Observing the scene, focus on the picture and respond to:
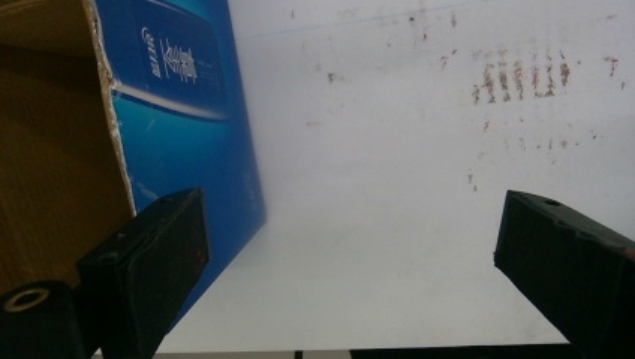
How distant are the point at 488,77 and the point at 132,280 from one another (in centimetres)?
27.7

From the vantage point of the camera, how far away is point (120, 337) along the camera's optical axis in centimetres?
6.4

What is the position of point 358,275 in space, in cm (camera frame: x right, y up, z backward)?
(3.8, -8.9, -30.2)

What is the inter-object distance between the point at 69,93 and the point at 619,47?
393 millimetres

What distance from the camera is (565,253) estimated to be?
66 millimetres

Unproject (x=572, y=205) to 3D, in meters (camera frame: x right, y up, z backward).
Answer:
(0.214, -0.021, -0.270)

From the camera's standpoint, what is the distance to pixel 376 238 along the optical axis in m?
0.293

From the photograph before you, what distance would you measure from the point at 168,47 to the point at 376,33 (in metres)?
0.162

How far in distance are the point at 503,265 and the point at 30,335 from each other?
101 millimetres

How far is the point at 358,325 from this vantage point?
0.313m

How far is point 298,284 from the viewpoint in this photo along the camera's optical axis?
0.311 metres

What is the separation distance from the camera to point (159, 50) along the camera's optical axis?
155 mm

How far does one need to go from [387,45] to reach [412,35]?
0.069ft

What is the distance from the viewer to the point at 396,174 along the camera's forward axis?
0.279 meters

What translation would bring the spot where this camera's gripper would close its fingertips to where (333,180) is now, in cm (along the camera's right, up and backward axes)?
(0.4, 0.7, -17.3)

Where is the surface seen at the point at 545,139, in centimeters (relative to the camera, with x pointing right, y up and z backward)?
(18.5, 3.3, -26.1)

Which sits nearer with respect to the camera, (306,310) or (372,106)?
(372,106)

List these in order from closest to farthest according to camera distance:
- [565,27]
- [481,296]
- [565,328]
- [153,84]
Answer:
[565,328], [153,84], [565,27], [481,296]

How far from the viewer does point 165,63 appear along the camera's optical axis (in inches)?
6.28

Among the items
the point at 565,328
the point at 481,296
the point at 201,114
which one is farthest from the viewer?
the point at 481,296

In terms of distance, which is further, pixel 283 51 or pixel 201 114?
pixel 283 51

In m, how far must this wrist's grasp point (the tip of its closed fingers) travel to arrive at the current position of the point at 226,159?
0.135

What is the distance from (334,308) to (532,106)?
9.66 inches

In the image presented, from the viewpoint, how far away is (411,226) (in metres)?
0.288

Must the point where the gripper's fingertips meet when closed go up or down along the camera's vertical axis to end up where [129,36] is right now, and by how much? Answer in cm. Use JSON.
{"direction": "up", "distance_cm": 6.7}

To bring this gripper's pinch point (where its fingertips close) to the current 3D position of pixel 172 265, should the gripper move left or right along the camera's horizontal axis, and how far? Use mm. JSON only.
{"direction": "left", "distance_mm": 45}

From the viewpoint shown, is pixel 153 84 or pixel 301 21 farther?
pixel 301 21
